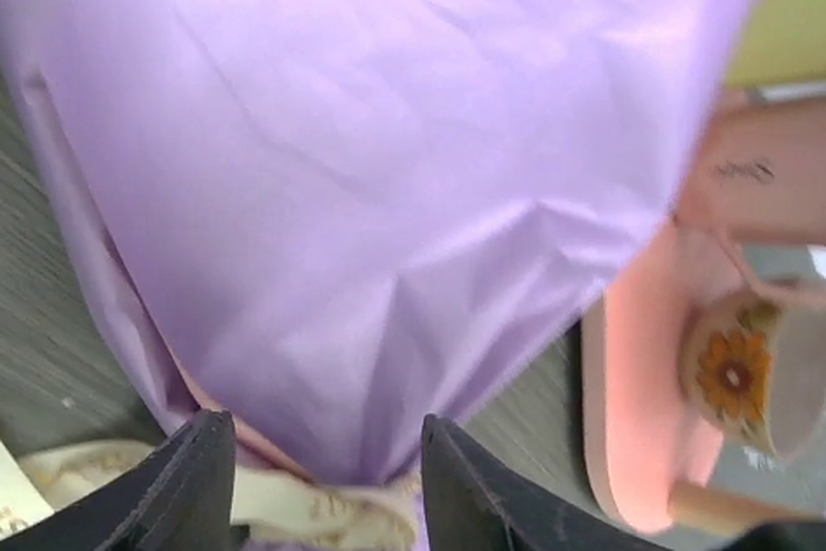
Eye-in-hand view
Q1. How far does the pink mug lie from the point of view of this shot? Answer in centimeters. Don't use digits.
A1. thirty-three centimetres

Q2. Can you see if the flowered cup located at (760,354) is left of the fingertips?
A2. nope

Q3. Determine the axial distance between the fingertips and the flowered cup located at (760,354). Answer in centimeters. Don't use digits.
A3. fifteen centimetres

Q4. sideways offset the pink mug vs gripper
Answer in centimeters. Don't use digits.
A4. right twenty-three centimetres

